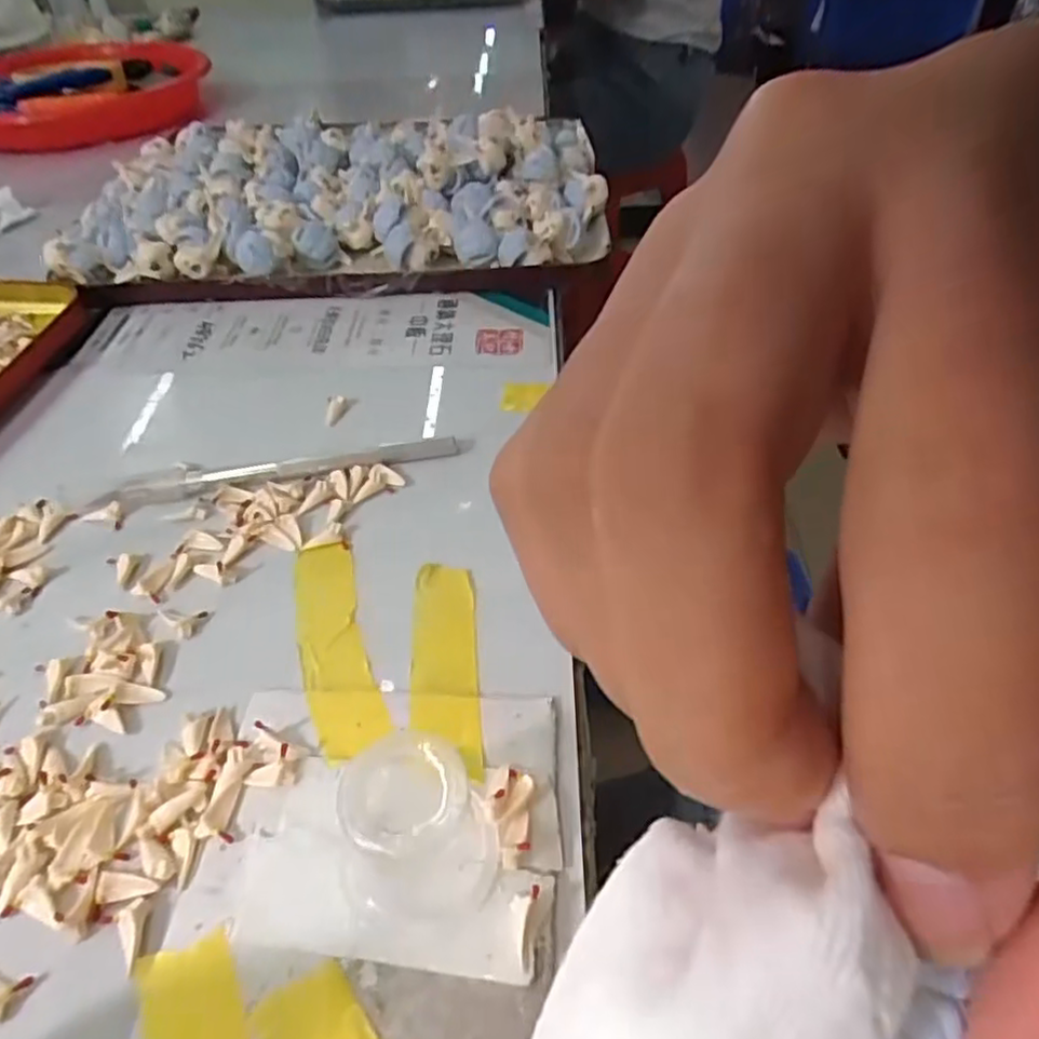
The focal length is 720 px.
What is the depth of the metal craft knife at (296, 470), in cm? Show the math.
Edges: (91, 500), (465, 441)
Physical span across the view ≈ 14.7 cm
Span in pixels = √((465 - 91)² + (500 - 441)²) = 379 px
Distance = focal length × physical span / span in pixels = 720 × 14.7 / 379 = 27.9 cm
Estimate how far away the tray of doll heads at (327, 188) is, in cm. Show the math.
Edges: (43, 246), (604, 220)
Physical span across the view ≈ 33.9 cm
Span in pixels = √((604 - 43)² + (246 - 220)²) = 562 px
Distance = focal length × physical span / span in pixels = 720 × 33.9 / 562 = 43.4 cm
